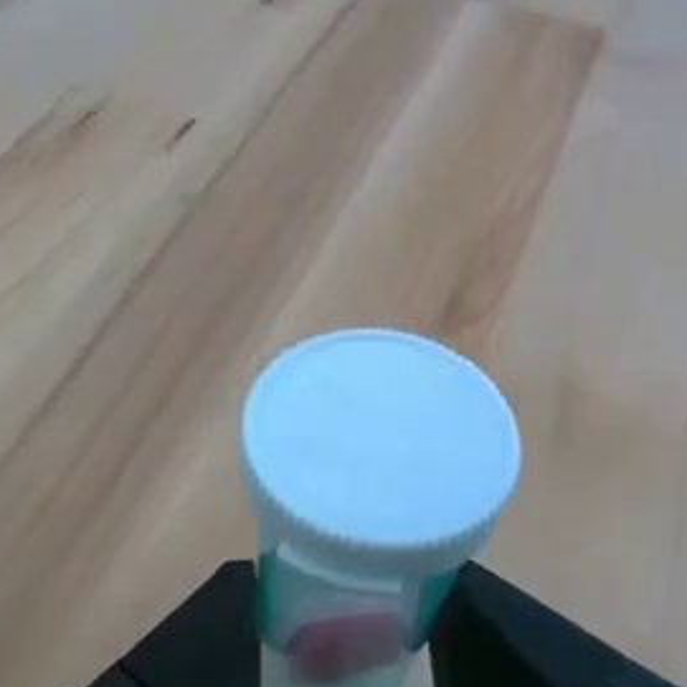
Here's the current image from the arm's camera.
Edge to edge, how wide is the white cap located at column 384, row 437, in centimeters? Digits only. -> 2.6
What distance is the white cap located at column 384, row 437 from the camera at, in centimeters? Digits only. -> 7.7
